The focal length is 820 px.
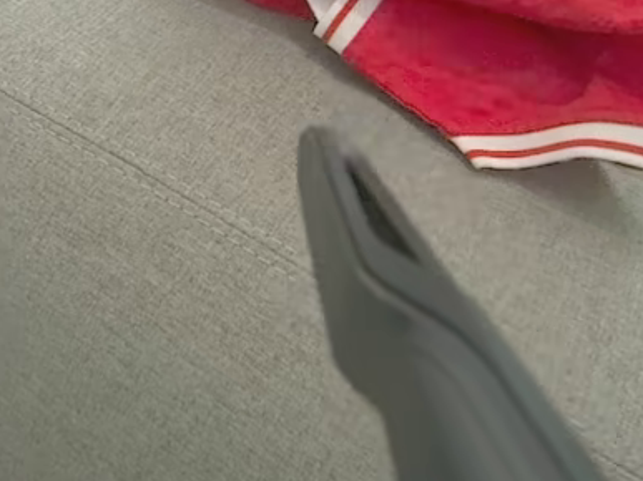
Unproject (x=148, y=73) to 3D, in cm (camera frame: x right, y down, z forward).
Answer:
(-6.9, -6.8, 32.6)

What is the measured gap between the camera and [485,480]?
0.247ft

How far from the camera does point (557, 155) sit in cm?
33.5

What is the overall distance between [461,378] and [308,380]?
219 mm

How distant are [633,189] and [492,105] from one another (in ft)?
0.239

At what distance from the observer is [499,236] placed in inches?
12.92

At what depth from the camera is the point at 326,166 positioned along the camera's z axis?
103mm

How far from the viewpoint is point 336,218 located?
3.88 inches

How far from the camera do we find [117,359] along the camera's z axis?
12.09 inches

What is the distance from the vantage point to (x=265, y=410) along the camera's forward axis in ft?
0.982

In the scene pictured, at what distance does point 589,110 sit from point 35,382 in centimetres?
23.9

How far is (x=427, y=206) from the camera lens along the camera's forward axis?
0.327m

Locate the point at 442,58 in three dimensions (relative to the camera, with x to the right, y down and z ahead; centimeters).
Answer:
(5.0, -7.6, 35.0)

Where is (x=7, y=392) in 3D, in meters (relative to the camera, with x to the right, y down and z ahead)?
(-0.127, 0.064, 0.329)

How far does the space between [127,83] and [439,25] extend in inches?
5.18

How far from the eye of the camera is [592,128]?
1.095ft
